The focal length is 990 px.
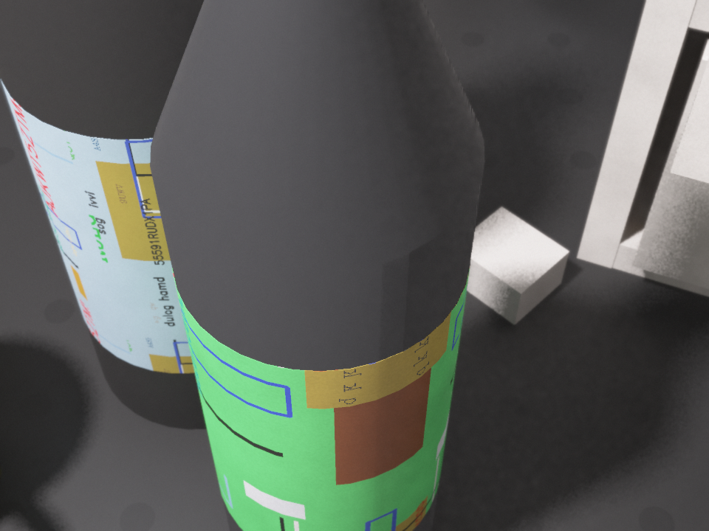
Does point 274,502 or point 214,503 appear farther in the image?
point 214,503

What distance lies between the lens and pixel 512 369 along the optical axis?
40.9 centimetres

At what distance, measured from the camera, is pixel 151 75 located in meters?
0.255

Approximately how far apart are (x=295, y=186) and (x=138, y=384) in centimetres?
20.2

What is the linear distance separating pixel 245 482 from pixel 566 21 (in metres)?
0.373

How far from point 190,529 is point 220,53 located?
22.5 cm

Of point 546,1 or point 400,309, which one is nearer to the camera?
point 400,309

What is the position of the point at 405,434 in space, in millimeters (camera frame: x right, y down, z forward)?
(14, 45, 265)

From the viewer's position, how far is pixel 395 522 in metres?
0.304

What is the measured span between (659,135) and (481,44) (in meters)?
0.120

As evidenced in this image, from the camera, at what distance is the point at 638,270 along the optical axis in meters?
0.439

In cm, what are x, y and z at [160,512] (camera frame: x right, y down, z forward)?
(-7.2, 9.2, 36.7)

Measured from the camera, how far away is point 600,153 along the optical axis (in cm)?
49.1

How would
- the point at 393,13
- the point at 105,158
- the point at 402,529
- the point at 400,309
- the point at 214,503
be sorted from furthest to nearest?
the point at 214,503
the point at 402,529
the point at 105,158
the point at 400,309
the point at 393,13

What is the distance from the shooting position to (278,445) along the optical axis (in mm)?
258

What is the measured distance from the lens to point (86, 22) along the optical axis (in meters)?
0.241

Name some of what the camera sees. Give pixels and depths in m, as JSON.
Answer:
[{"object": "block", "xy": [513, 265], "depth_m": 0.416}]

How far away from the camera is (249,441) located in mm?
264
